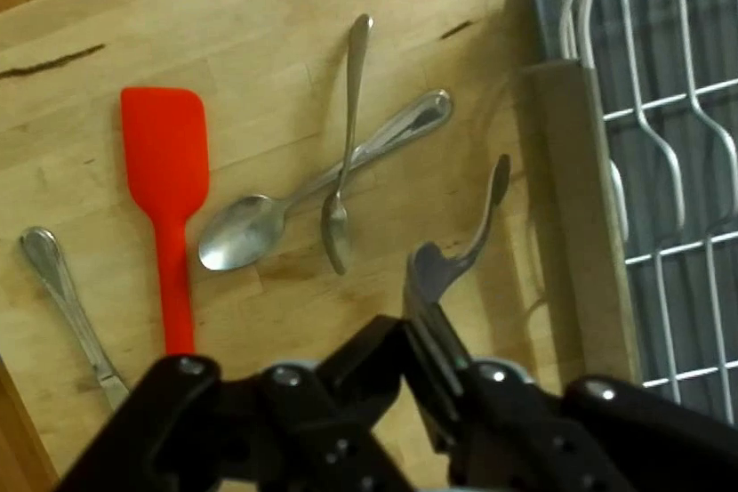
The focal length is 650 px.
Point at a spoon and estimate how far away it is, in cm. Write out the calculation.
Pixel: (336, 223)
Opposite edges: (332, 266), (356, 18)
Apparent size = √((356 − 332)² + (266 − 18)²) = 249 px
Actual size ≈ 16.3 cm
Depth = focal length × actual size / apparent size = 650 × 16.3 / 249 = 42.6 cm
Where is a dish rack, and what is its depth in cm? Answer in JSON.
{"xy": [695, 32], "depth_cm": 36.4}
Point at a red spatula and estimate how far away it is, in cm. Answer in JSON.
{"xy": [162, 112], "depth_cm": 43.0}
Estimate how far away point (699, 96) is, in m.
0.37
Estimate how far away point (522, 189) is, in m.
0.44
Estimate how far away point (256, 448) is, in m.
0.10
